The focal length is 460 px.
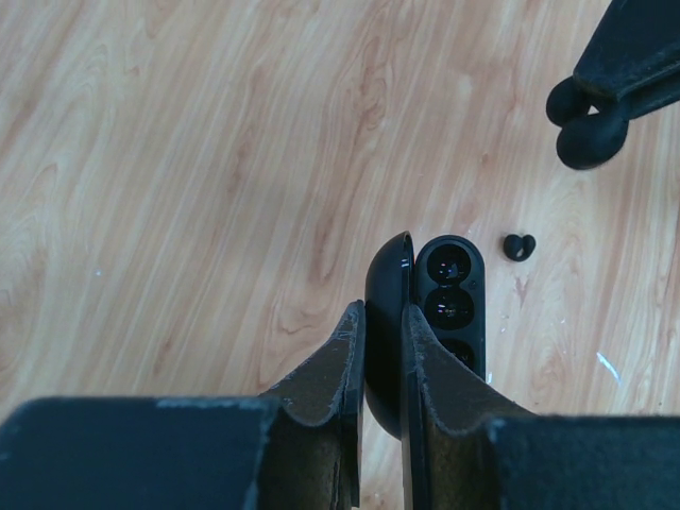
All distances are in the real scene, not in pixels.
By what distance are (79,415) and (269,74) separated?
0.361 metres

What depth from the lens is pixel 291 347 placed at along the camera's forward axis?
33.1 centimetres

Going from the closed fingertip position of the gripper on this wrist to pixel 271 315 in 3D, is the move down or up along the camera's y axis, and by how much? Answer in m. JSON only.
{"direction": "down", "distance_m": 0.024}

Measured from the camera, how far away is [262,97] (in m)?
0.359

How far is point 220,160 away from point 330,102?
9.6cm

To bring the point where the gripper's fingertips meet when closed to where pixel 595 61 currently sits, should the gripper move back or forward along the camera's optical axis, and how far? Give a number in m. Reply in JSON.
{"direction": "back", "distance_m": 0.042}

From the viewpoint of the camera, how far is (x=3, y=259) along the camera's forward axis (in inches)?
12.60

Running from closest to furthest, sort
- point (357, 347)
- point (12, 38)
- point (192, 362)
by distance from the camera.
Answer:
point (357, 347) < point (192, 362) < point (12, 38)

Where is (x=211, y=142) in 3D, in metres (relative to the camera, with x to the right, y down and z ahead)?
(-0.092, -0.082, 0.348)

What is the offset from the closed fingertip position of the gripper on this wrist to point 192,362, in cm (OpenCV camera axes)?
(-11.4, 5.4, 17.4)

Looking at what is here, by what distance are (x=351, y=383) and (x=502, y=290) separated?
29.8 cm

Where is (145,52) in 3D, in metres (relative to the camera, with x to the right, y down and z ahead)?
(-0.142, -0.149, 0.354)

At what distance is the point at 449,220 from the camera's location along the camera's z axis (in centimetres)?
36.0

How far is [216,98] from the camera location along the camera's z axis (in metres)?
0.354

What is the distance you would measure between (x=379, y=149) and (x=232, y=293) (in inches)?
6.18

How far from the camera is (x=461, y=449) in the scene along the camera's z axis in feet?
0.141

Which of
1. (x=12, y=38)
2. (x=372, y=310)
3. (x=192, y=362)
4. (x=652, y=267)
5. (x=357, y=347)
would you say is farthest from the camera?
(x=652, y=267)

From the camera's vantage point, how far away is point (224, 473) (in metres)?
0.033

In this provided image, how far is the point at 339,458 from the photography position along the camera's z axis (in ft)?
0.200

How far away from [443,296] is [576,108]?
0.068 metres

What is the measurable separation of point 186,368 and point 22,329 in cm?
10.3

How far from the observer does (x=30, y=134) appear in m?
0.335

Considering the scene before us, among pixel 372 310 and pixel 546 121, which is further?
pixel 546 121

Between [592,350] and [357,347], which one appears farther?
[592,350]

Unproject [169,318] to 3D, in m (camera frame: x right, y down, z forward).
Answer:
(-0.115, 0.043, 0.325)

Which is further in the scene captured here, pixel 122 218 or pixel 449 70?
pixel 449 70

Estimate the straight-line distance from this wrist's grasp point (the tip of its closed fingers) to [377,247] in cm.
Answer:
20.3
